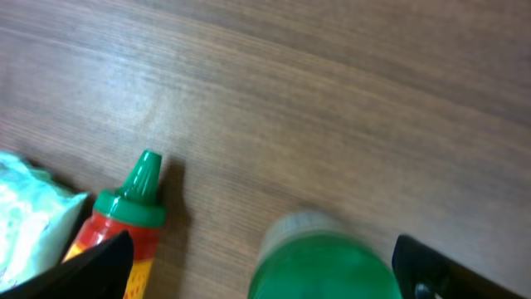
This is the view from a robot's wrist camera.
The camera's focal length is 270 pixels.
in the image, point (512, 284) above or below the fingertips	below
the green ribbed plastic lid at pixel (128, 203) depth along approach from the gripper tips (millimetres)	55
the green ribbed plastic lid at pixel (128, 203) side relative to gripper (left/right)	left
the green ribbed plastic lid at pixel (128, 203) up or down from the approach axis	down
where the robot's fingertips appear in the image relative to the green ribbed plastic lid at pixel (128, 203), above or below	below
